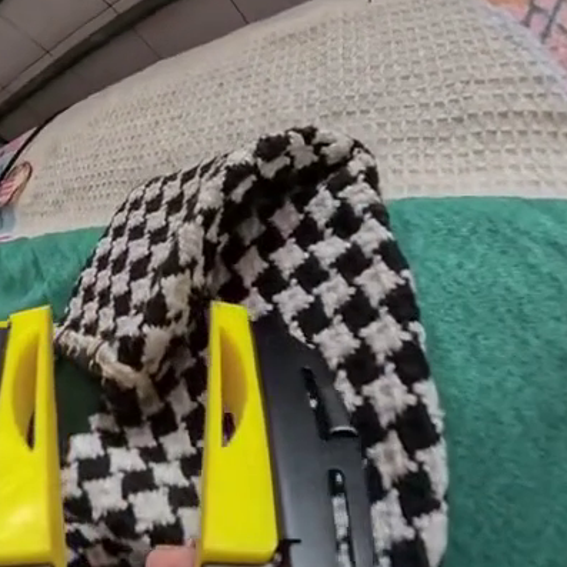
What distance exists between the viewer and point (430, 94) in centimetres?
31.2

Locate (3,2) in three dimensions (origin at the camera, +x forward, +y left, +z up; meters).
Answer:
(0.740, 0.647, 0.776)

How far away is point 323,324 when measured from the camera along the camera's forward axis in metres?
0.228

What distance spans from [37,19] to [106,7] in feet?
0.659

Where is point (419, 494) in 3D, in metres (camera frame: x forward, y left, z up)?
(0.174, -0.069, -0.094)

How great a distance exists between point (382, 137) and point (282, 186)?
4.37 inches

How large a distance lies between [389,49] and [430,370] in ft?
0.962

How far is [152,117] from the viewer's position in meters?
0.457

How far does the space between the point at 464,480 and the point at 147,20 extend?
109.7 centimetres

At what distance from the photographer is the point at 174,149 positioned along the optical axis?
1.360ft

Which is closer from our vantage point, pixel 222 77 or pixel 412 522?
pixel 412 522

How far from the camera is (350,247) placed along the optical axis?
9.46 inches

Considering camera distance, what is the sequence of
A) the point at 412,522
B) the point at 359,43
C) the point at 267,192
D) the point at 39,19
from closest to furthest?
the point at 412,522
the point at 267,192
the point at 359,43
the point at 39,19

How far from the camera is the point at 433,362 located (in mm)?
213

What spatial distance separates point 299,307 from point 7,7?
1147 millimetres

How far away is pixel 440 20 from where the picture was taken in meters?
0.334

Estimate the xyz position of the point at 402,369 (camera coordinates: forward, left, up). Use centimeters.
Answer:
(20.2, -6.1, -4.1)

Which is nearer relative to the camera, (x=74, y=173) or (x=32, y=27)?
(x=74, y=173)

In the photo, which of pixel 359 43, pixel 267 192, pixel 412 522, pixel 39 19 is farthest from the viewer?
pixel 39 19

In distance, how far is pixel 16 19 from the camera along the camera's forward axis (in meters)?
0.801

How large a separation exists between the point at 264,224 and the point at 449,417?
154mm

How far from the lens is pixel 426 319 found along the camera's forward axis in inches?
8.78

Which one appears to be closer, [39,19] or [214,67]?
[214,67]
